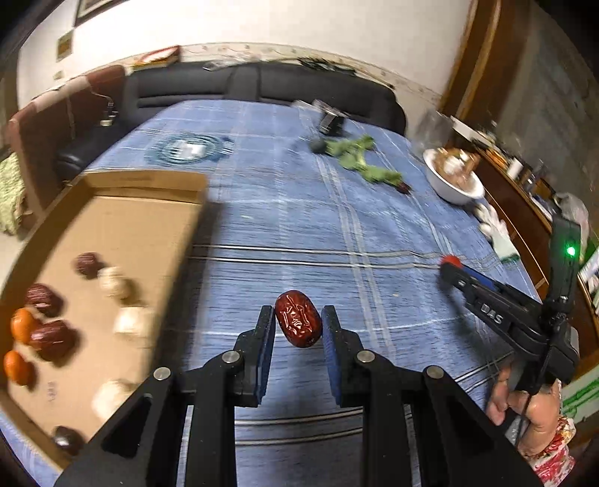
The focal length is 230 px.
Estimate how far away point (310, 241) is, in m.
0.243
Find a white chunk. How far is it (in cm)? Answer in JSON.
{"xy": [113, 283], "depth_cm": 13.5}
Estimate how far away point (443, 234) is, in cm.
29.9
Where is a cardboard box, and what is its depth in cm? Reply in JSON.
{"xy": [138, 218], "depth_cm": 21.2}
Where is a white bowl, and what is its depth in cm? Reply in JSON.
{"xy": [448, 191], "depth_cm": 36.2}
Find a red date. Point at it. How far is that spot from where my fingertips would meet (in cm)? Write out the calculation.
Where the fingertips would meet: at (297, 312), depth ≈ 13.1 cm
Red date: at (300, 321), depth ≈ 11.6 cm
Forward = object depth − fingertip depth = 11.6 − 13.1 = -1.5 cm
Right of the fingertips ≈ 0.1 cm
Down from the fingertips ≈ 0.2 cm
Straight-line distance = √(forward² + right² + down²) = √((-1.5)² + 0.1² + 0.2²) = 1.5 cm
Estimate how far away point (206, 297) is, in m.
0.177
